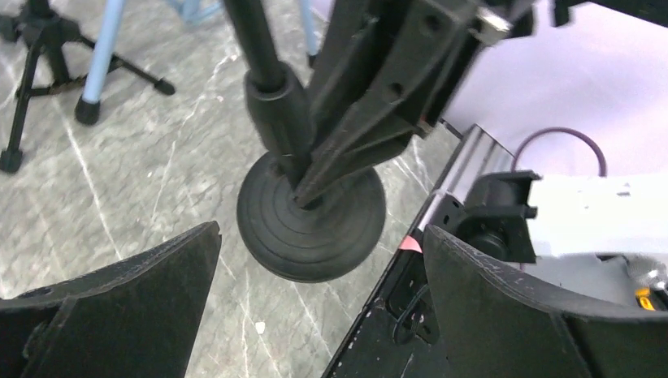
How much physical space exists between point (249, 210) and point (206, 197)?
0.428ft

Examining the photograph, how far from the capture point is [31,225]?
28.4 centimetres

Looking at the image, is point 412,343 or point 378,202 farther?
point 412,343

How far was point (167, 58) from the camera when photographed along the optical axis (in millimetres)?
415

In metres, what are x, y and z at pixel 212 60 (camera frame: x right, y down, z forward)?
(-0.154, -0.163, 0.442)

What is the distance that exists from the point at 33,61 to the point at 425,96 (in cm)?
30.8

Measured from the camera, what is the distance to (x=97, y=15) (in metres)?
0.403

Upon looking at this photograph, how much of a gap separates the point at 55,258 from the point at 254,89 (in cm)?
26.8

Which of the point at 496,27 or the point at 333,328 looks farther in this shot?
the point at 333,328

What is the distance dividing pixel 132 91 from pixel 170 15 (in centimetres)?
13.8

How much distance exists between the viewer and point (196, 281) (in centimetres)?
12.3

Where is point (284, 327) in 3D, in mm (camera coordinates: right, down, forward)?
(-47, 130, 328)

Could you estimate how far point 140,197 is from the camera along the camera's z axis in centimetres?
32.9

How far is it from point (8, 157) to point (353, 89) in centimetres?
29.2

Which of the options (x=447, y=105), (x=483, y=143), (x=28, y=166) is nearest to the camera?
(x=447, y=105)

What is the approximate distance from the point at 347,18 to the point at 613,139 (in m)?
0.543

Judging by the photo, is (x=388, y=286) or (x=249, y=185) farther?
(x=388, y=286)

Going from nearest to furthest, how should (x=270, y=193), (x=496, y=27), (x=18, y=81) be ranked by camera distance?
1. (x=496, y=27)
2. (x=270, y=193)
3. (x=18, y=81)

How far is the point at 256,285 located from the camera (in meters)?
0.336

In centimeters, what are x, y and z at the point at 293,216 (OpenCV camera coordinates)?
(-2.8, 1.9, 24.1)

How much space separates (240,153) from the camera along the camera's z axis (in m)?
0.396

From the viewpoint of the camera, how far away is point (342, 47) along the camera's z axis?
0.171 m

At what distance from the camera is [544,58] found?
1.647ft
